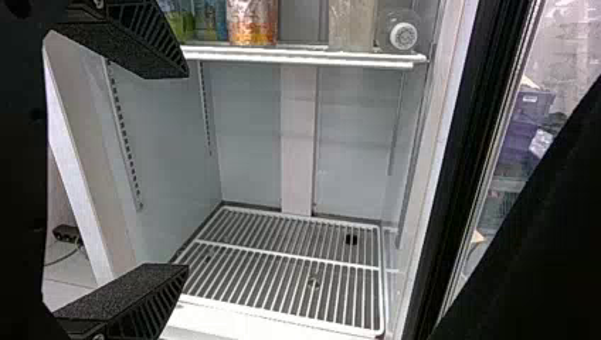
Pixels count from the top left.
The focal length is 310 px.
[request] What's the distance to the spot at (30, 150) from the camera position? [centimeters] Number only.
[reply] 7.1
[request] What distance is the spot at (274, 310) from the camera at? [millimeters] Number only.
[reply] 581
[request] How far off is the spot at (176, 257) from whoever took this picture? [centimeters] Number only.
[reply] 70.1
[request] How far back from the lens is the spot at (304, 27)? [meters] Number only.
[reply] 0.640
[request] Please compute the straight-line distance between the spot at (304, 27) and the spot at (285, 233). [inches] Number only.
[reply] 19.4
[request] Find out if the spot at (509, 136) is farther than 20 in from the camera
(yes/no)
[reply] no
